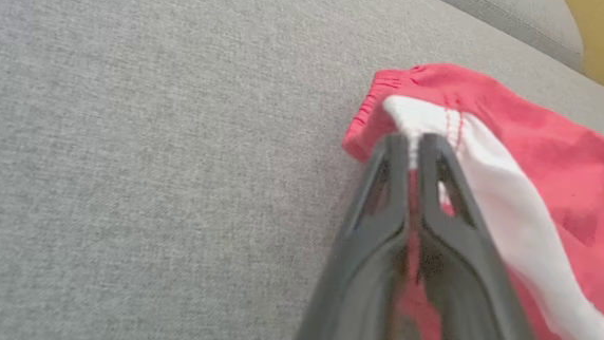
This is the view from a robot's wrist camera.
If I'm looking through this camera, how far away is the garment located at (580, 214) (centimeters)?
27.6 cm
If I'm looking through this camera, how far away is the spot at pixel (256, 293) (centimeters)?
19.0 cm
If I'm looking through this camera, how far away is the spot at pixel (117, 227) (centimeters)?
18.0 cm
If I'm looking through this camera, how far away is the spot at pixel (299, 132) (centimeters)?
23.8 cm
